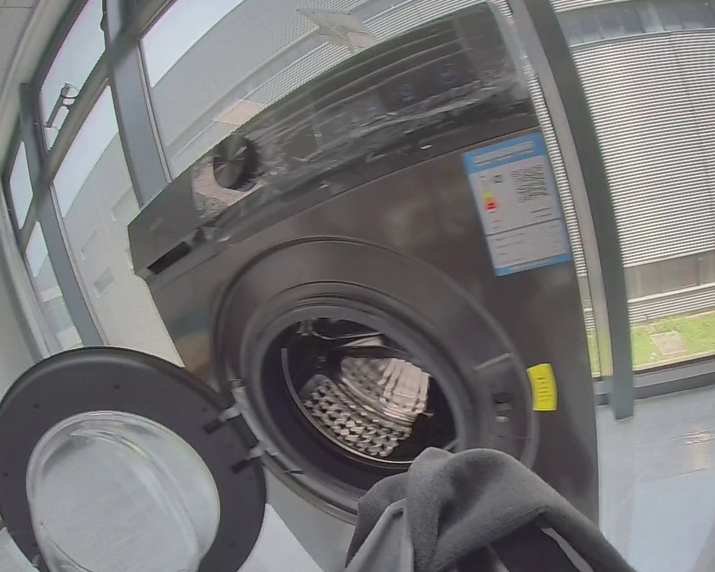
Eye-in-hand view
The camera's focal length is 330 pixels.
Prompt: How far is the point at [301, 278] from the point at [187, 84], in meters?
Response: Somewhere around 1.416m.

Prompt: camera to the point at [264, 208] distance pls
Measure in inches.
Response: 13.9in or so.

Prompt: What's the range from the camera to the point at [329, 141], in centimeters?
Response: Roughly 29.7cm.

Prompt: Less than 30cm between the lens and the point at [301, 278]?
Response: No.

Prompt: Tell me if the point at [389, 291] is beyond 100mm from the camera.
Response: Yes.

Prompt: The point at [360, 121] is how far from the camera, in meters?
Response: It's roughly 0.280m from the lens.

